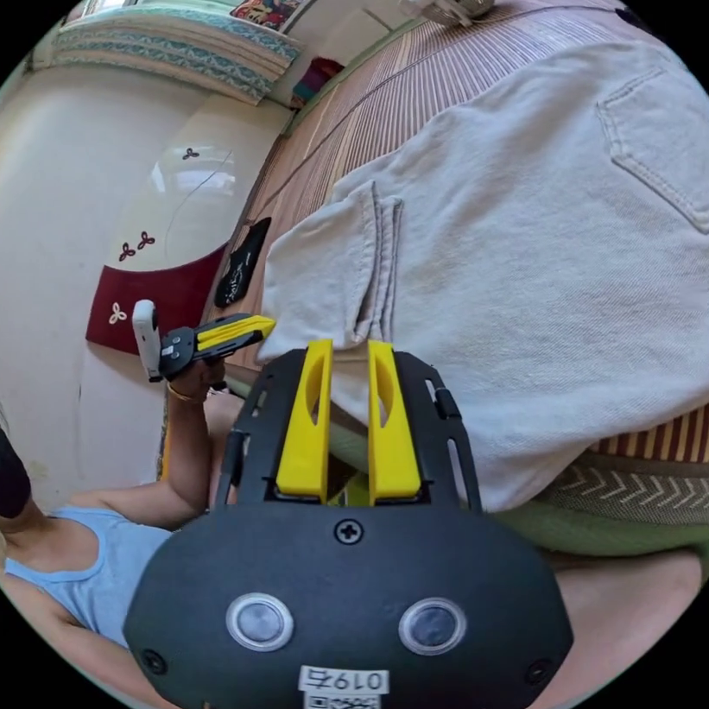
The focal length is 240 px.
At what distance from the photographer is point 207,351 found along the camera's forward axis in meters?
0.432

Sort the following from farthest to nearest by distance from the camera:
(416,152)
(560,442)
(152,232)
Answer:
(152,232) > (416,152) > (560,442)

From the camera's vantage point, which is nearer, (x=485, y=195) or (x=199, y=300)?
(x=485, y=195)

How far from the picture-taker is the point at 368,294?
0.311 metres

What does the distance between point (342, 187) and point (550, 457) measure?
483 mm

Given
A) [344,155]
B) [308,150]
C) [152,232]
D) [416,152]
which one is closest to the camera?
[416,152]

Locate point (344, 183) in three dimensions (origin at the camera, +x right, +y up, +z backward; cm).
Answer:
(-1.9, 31.5, -38.3)

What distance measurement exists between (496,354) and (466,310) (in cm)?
5.3

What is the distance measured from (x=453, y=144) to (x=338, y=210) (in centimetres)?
19.8

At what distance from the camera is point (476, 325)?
0.204 m

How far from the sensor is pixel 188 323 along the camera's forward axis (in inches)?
52.58

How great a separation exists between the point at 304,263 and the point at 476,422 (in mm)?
404

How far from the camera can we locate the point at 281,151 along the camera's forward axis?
145.0 centimetres

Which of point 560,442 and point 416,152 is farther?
point 416,152

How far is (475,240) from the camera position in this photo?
0.214 metres

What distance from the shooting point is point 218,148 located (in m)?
1.320

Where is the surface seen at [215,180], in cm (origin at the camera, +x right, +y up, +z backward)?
(-103.7, 127.6, -134.8)

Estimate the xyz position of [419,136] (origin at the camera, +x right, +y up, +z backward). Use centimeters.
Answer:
(10.1, 33.4, -27.4)

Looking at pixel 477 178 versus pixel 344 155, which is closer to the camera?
pixel 477 178

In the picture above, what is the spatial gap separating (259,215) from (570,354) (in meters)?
1.615

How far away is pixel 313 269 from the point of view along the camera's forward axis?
420mm

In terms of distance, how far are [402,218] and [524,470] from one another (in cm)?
33.1

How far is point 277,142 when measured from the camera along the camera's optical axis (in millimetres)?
1563
